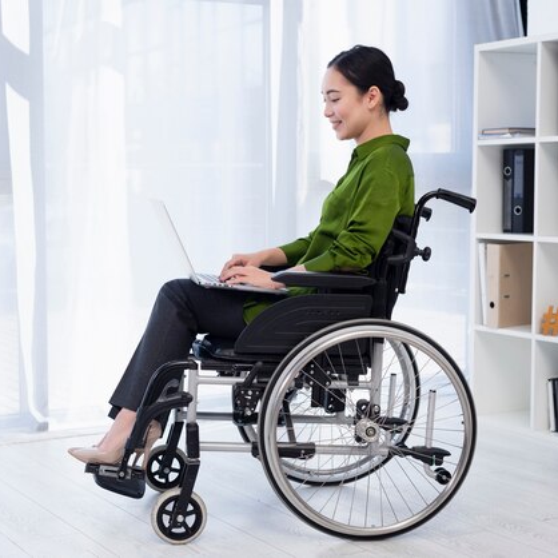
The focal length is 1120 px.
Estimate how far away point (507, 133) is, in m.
3.385
